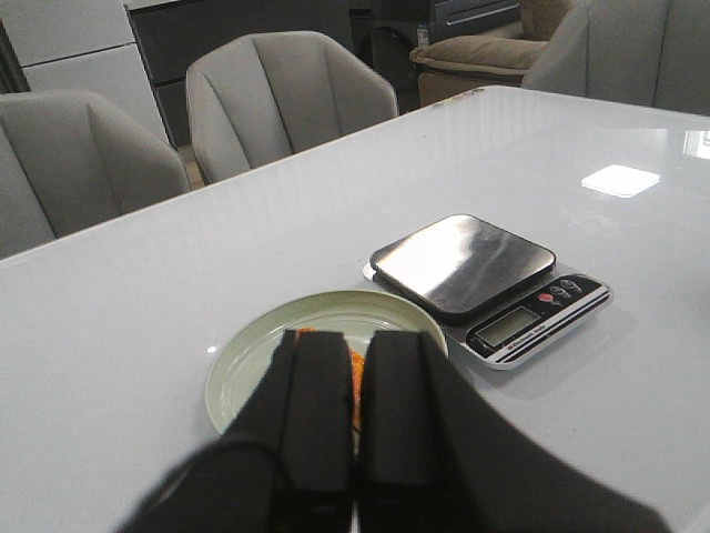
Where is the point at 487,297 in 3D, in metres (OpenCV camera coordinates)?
(0.114, 0.048, 0.473)

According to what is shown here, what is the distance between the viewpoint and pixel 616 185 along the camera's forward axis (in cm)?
68.9

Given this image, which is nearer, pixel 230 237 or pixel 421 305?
pixel 421 305

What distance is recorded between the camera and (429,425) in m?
0.09

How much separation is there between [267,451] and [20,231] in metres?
1.13

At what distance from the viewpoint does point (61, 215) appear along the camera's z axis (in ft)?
3.49

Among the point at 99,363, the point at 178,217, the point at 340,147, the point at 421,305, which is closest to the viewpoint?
the point at 421,305

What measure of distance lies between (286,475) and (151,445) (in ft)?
1.35

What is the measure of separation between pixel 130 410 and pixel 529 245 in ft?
1.29

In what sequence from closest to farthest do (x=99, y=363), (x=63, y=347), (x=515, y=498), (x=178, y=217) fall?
(x=515, y=498) < (x=99, y=363) < (x=63, y=347) < (x=178, y=217)

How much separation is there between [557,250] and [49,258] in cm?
66.9

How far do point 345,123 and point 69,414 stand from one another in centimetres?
94.0

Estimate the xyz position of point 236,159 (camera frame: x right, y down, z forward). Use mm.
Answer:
(-258, -179, 1180)

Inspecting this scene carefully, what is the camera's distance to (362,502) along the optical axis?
0.08m

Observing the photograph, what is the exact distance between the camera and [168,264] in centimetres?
69.2

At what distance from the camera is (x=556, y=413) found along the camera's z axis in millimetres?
400

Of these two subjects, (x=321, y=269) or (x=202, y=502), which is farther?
(x=321, y=269)

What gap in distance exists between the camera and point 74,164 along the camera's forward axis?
1050 millimetres

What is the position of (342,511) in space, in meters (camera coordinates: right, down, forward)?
(-0.002, 0.036, 0.073)

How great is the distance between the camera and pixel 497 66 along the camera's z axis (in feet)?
5.62

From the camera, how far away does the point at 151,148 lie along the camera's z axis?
1049 millimetres

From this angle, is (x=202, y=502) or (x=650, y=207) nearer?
(x=202, y=502)

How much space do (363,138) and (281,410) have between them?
94.3 centimetres
